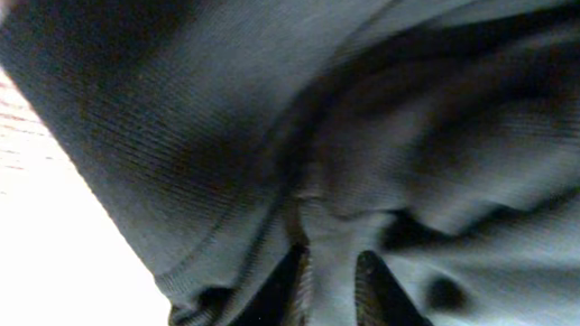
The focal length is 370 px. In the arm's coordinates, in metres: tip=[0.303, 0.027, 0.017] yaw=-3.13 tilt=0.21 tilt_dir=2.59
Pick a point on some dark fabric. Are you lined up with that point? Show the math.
Dark fabric: at (422, 84)
Where the gripper would land: (324, 226)
Error right in the image ≈ 0.028 m
Error up in the image ≈ 0.040 m
Image right, in the arm's axes = (cos(yaw), sin(yaw)) = (cos(-3.13), sin(-3.13)) = (-1.000, -0.012)
Image up, in the arm's axes = (-sin(yaw), cos(yaw)) = (0.012, -1.000)
Move = error right × image right + error up × image up = 0.028 × (-1.000, -0.012) + 0.040 × (0.012, -1.000) = (-0.028, -0.040) m
New position = tip + move = (0.303, 0.027) + (-0.028, -0.040) = (0.275, -0.013) m
Length of the move = √((-0.028)² + (-0.040)²) = 0.049 m
Lined up (within 0.02 m)? 0.049 ≥ 0.02, so no
